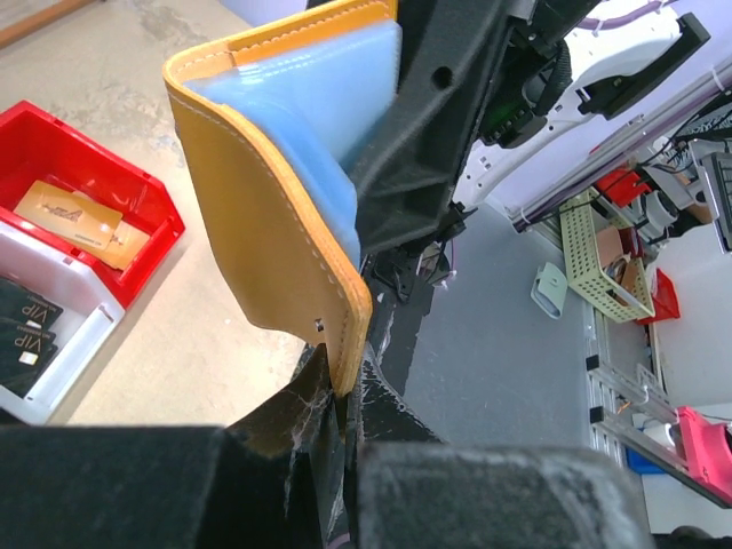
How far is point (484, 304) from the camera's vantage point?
0.790 meters

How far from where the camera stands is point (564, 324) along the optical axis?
911 millimetres

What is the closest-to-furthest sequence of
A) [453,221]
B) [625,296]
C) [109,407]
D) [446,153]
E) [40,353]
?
[446,153], [40,353], [109,407], [453,221], [625,296]

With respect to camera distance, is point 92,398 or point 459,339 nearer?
point 92,398

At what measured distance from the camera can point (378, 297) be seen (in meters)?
0.656

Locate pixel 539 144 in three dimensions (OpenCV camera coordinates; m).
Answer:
(0.203, -0.162, 0.536)

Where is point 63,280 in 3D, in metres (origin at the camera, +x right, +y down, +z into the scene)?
(-0.271, 0.002, 0.386)

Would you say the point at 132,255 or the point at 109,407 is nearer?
the point at 109,407

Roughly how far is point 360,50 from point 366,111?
18mm

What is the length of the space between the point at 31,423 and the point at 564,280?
925 mm

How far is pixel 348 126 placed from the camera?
0.474ft

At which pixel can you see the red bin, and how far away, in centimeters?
(34,130), 42.7 centimeters

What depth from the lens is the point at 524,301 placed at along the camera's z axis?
34.01 inches

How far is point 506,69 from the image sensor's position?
27.6 centimetres

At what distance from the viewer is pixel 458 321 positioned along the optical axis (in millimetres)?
731

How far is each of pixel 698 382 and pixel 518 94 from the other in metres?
3.006

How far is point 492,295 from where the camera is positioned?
816 mm

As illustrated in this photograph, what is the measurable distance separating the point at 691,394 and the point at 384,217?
3106 mm

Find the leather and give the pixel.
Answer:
(275, 195)
